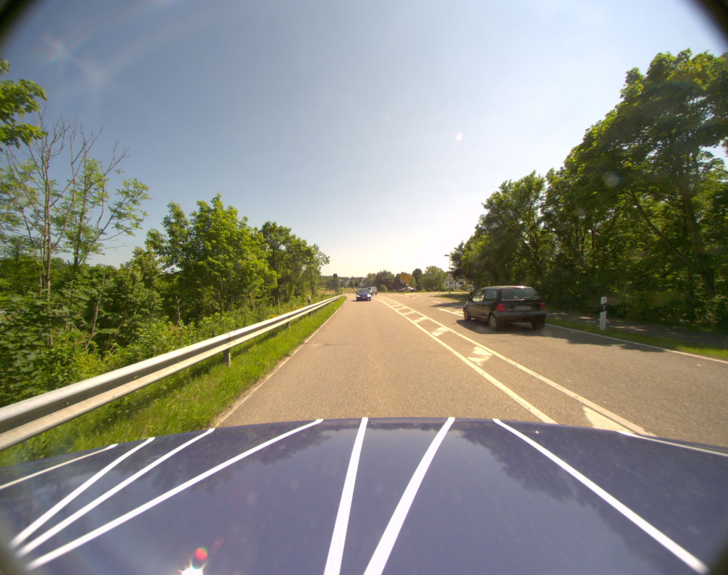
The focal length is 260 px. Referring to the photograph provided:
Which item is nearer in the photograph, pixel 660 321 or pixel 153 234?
pixel 660 321

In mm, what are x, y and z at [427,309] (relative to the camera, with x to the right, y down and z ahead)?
(4140, 1258, 17052)

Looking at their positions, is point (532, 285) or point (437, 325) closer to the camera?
point (437, 325)

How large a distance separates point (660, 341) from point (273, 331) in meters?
10.7

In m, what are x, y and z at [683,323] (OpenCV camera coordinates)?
(12.91, 1.36, 10.37)

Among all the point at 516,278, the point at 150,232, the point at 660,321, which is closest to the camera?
the point at 660,321

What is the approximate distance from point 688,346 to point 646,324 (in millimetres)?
6845

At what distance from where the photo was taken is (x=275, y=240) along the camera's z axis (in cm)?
2619

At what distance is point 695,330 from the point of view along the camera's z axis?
9.62 metres

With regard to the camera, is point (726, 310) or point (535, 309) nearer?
point (535, 309)

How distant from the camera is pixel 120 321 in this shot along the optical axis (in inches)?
443

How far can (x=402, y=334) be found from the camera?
8548mm

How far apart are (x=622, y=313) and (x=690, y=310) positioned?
2857mm

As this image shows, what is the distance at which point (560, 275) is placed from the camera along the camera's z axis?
18.8m

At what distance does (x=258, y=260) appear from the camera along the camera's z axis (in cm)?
1919

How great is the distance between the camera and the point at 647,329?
1016 centimetres

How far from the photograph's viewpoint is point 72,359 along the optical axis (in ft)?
14.4

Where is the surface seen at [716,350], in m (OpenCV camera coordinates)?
(8.96, 1.53, 6.52)

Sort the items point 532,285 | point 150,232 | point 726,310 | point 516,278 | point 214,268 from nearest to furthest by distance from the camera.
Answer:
point 726,310 < point 150,232 < point 214,268 < point 532,285 < point 516,278

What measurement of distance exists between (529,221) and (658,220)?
700 centimetres

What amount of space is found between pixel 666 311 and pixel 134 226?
23.1 metres

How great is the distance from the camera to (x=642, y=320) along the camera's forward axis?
11.9m

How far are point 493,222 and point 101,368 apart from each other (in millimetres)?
24132
